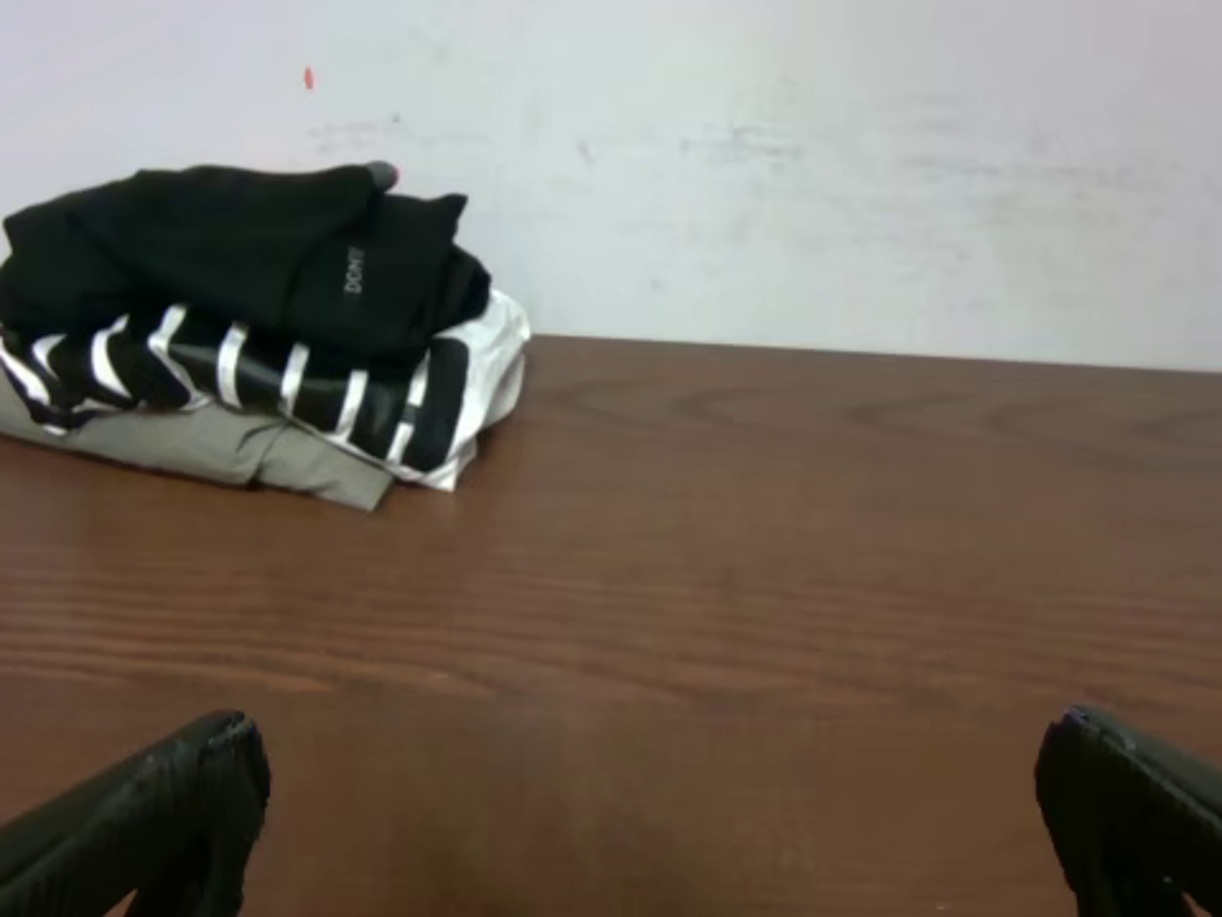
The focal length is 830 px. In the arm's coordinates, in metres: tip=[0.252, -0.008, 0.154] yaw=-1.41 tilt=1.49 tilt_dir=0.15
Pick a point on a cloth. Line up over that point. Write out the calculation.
Cloth: pixel (212, 444)
Where the gripper would land: below the image
Gap right in the image ≈ -0.203 m
Gap up in the image ≈ 0.281 m
Image right, in the arm's axes = (cos(yaw), sin(yaw)) = (cos(-1.41), sin(-1.41)) = (0.160, -0.987)
Image up, in the arm's axes = (-sin(yaw), cos(yaw)) = (0.987, 0.160)
Move = gap right × image right + gap up × image up = -0.203 × (0.160, -0.987) + 0.281 × (0.987, 0.160) = (0.245, 0.245) m
Goal = tip + move = (0.252, -0.008) + (0.245, 0.245) = (0.497, 0.237) m
Length of the move = √(0.245² + 0.245²) = 0.346 m
Lined up before the move (within 0.02 m)? 0.346 ≥ 0.02, so no
